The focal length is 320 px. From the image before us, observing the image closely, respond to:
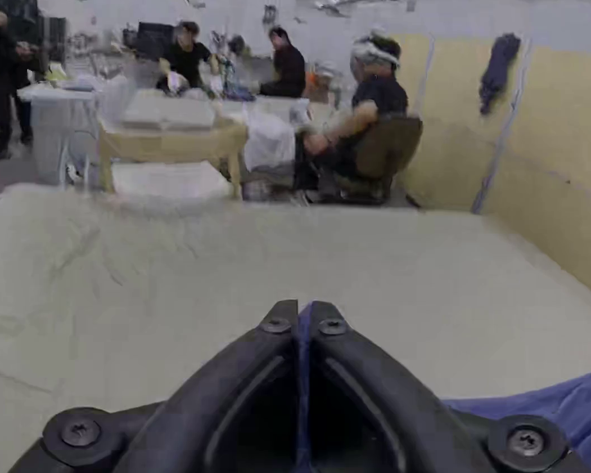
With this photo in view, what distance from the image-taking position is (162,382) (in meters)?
0.506

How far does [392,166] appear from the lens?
1680mm

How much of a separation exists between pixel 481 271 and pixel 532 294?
0.625ft

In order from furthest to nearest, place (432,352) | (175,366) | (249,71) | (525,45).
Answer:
(249,71)
(525,45)
(432,352)
(175,366)

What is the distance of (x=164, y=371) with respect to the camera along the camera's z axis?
52.4cm

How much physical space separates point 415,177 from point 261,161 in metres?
1.253

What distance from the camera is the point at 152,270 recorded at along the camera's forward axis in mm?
730

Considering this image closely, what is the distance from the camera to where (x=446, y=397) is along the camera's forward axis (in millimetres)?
547

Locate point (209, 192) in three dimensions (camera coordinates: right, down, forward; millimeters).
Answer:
(-327, -157, 1182)

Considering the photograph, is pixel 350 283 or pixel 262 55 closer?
pixel 350 283

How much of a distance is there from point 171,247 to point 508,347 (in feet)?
2.919

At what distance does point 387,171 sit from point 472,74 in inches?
39.33

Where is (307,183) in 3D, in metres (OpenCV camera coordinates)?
(0.078, -0.347, 2.100)

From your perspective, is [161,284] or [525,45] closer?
[161,284]

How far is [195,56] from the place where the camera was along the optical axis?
8.771ft

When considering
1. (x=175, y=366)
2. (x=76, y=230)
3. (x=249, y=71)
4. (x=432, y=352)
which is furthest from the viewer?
(x=249, y=71)

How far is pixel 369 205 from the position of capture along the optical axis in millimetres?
1846

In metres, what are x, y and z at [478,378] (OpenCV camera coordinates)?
(0.379, 0.326, 0.583)

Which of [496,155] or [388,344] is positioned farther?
[496,155]

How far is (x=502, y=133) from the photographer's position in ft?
5.188

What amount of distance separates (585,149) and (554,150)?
0.636 ft

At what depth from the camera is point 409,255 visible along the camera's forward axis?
0.969 meters

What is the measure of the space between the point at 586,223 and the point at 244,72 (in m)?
5.917
